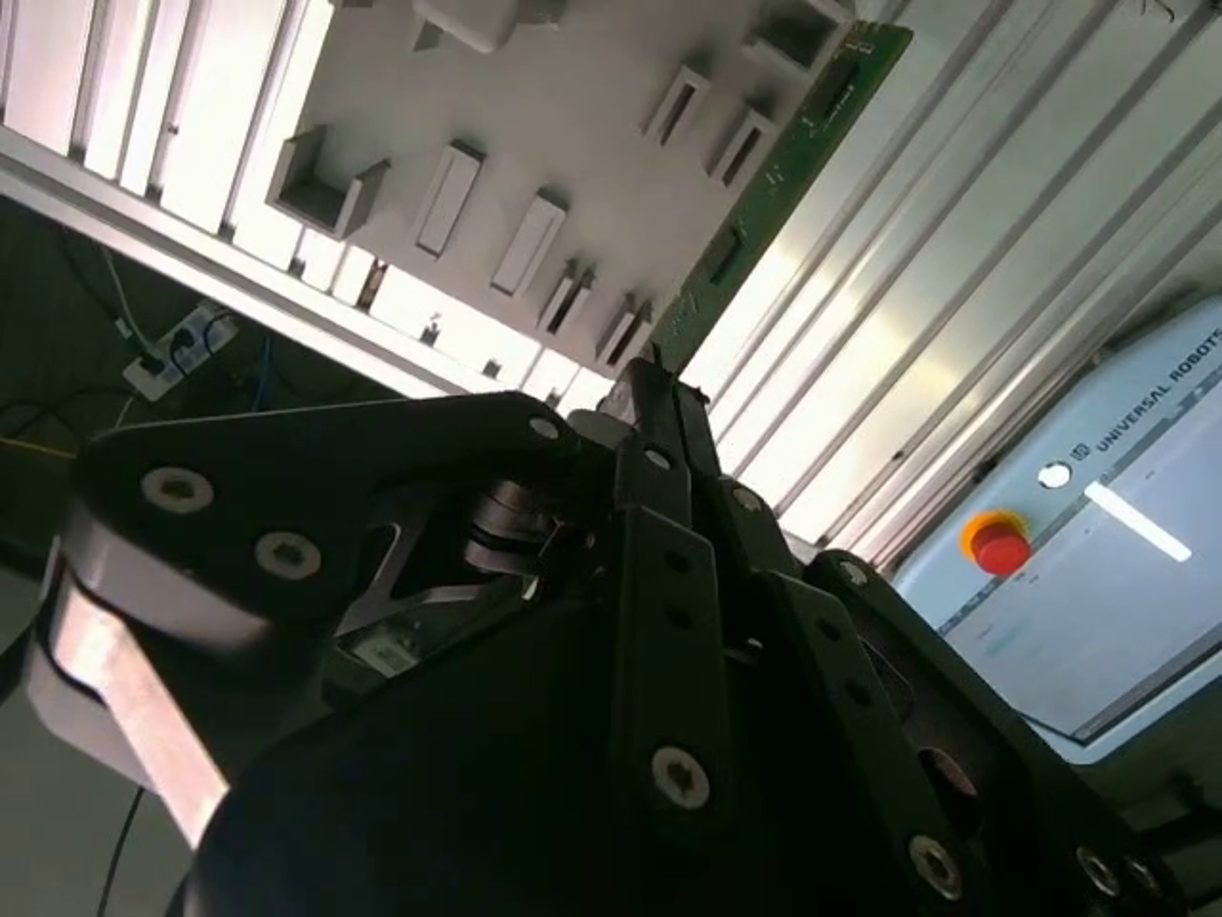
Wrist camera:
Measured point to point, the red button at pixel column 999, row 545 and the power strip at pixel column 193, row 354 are 132.4 centimeters apart.
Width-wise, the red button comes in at 3.1 centimeters.
